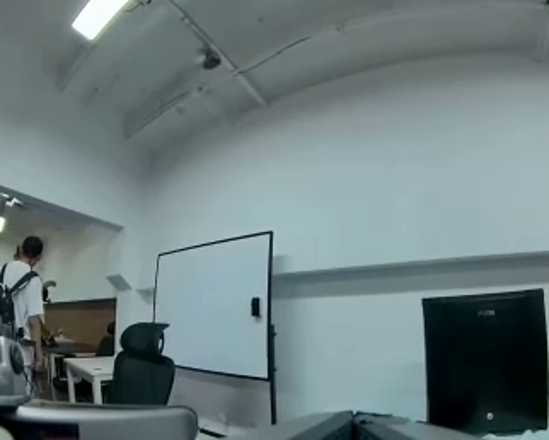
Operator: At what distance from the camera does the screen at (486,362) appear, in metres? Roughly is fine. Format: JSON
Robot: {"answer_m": 0.51}
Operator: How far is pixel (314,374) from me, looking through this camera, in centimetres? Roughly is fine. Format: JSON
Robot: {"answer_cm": 141}
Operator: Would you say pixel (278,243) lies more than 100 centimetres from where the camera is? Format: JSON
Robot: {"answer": true}
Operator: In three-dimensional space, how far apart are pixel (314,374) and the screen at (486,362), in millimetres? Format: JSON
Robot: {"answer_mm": 1137}
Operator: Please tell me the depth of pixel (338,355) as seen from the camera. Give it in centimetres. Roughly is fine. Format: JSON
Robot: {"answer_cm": 137}
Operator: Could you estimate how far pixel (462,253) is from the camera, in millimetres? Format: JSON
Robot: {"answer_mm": 1067}
